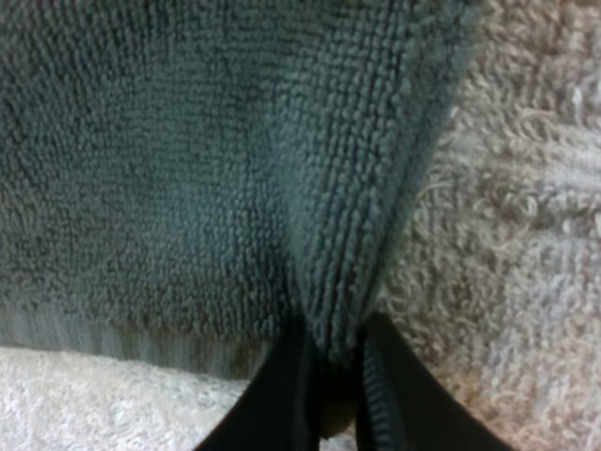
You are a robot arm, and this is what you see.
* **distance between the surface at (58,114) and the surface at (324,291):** 8.0 centimetres
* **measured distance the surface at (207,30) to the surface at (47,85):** 4.4 centimetres
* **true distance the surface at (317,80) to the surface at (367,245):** 3.7 centimetres
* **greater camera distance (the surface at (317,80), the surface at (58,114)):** the surface at (58,114)
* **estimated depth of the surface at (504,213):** 11.9 centimetres
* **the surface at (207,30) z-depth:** 12.7 centimetres
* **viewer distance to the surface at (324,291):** 12.4 centimetres
